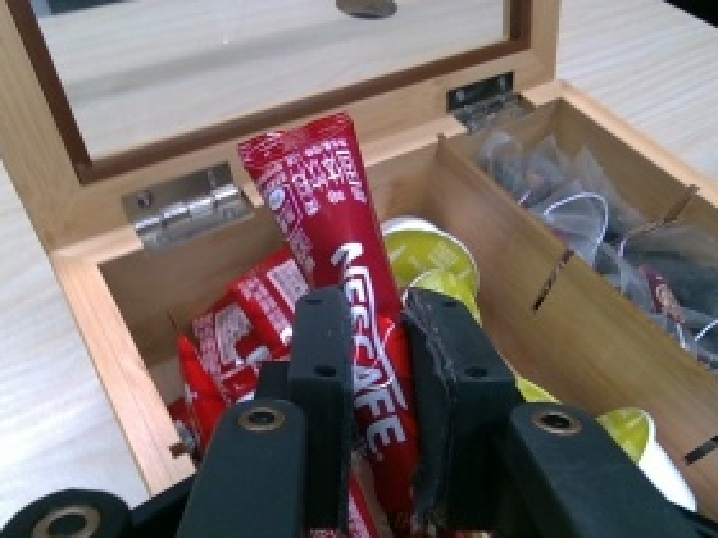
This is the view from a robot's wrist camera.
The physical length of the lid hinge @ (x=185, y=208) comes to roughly 4 centimetres.
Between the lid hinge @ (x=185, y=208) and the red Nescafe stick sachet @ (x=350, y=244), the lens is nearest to the red Nescafe stick sachet.
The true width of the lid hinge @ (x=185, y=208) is 2 centimetres.
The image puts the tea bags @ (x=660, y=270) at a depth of 20 centimetres.
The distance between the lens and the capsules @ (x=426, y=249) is 21 centimetres.
